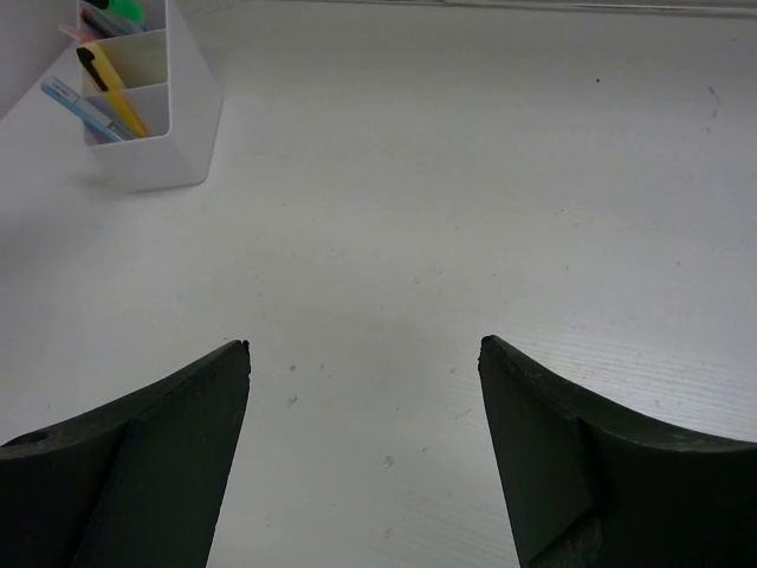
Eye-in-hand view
* **forward gap from the jaw tips along the approach axis to the pale yellow pen at (92, 58):** 34.5 cm
* **TCP to the marker at (92, 117) along tool axis:** 33.2 cm
* **TCP lateral offset to the marker at (92, 117):** left 27.1 cm
